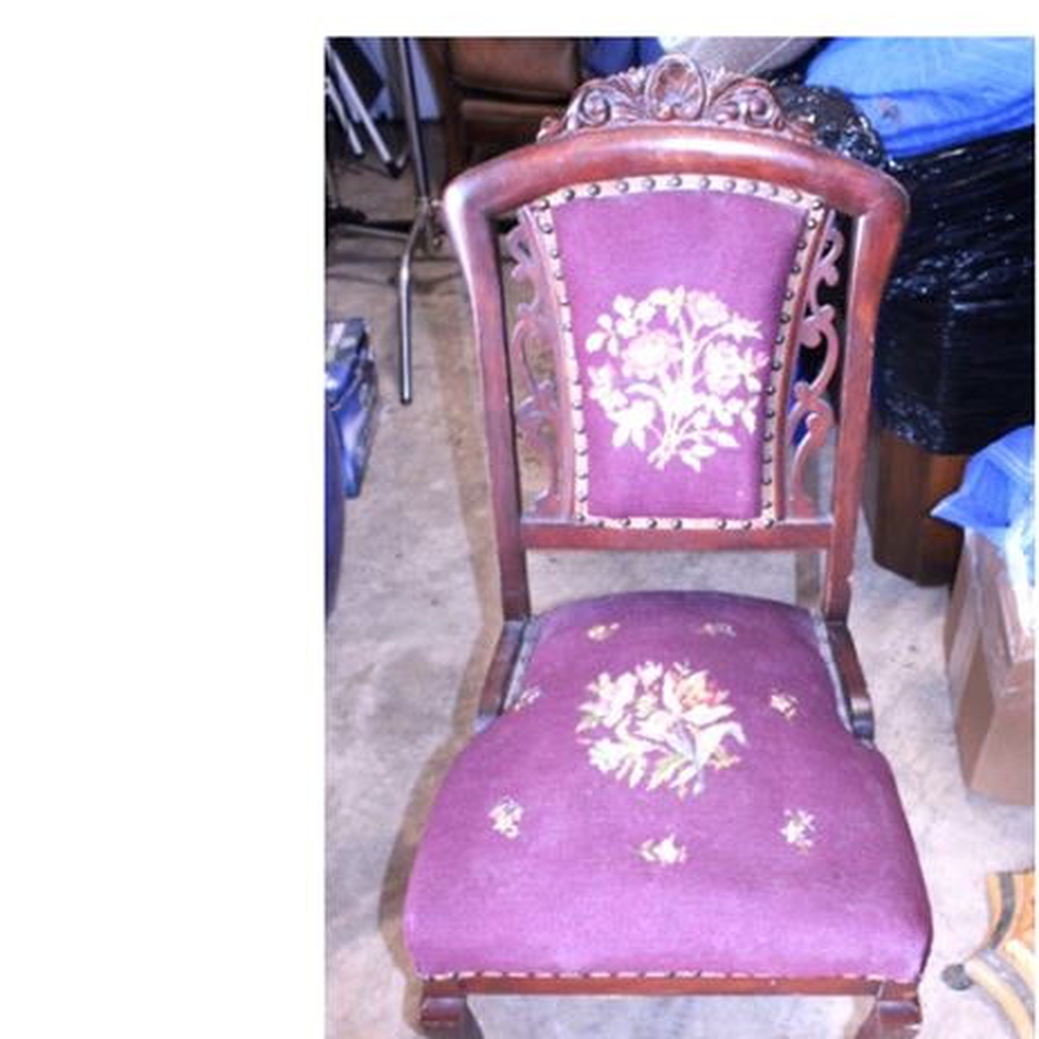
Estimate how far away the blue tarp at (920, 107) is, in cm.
191.4
